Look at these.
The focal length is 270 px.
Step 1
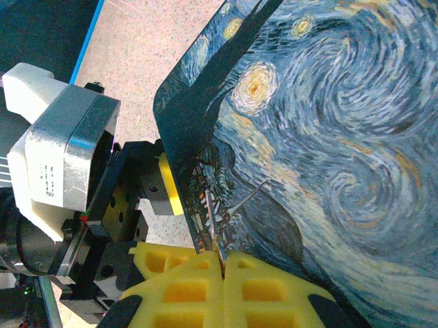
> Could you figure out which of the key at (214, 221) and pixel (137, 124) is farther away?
pixel (137, 124)
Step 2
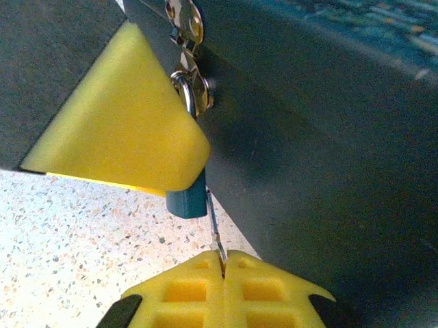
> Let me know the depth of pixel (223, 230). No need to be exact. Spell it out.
fifteen centimetres
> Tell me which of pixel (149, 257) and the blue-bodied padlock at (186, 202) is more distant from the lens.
pixel (149, 257)
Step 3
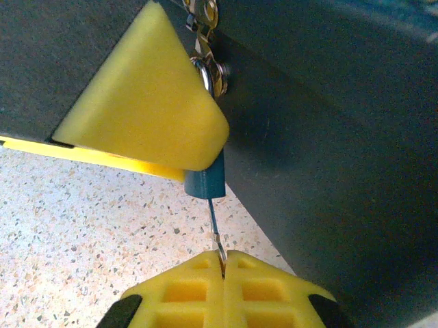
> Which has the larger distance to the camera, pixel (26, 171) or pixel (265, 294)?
pixel (26, 171)
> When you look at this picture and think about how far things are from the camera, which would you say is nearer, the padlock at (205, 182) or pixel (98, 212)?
the padlock at (205, 182)
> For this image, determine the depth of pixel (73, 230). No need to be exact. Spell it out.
eighteen centimetres
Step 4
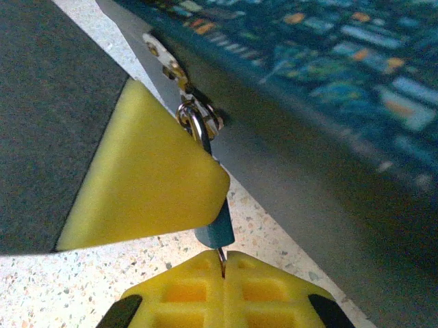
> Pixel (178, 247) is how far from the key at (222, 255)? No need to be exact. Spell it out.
six centimetres
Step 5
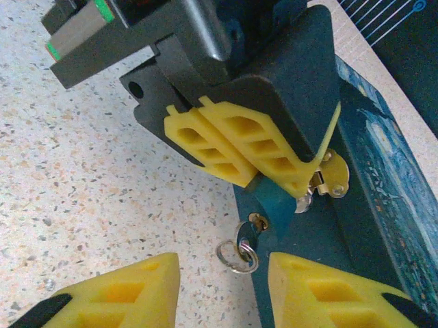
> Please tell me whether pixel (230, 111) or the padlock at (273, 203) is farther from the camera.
the padlock at (273, 203)
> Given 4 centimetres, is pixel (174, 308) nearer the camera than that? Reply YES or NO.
NO
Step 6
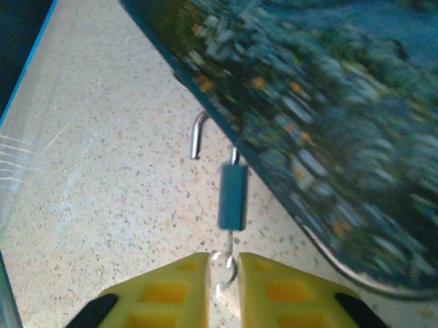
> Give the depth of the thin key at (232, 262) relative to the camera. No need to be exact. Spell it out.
fourteen centimetres
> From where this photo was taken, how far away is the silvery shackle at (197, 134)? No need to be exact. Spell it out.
eighteen centimetres
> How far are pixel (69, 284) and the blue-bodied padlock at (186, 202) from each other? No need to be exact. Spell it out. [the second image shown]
twelve centimetres
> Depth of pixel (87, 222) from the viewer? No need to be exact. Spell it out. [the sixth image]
twenty-three centimetres
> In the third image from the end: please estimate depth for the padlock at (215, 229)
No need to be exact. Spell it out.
eight centimetres
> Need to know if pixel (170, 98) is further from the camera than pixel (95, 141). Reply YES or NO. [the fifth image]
NO
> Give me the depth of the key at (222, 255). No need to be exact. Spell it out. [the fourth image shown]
nine centimetres
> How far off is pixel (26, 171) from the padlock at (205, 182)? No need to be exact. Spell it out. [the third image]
twenty-one centimetres
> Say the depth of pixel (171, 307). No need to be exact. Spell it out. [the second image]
six centimetres
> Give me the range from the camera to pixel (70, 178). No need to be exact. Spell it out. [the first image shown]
eleven centimetres
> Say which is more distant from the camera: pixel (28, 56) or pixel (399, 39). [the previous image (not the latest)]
pixel (399, 39)
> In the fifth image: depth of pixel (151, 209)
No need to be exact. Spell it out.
sixteen centimetres
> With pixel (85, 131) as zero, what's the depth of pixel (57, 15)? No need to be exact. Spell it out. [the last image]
nineteen centimetres
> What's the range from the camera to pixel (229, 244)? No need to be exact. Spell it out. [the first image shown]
eleven centimetres
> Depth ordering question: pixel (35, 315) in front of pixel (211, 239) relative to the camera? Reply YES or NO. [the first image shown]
NO
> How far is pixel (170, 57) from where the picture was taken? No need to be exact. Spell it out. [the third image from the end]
eight centimetres
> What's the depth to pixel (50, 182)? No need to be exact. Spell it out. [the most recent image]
thirty centimetres
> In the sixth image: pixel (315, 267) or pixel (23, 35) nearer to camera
pixel (315, 267)
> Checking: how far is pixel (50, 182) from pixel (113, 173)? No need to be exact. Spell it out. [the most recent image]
twelve centimetres
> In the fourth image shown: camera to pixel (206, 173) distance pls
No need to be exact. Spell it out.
seven centimetres
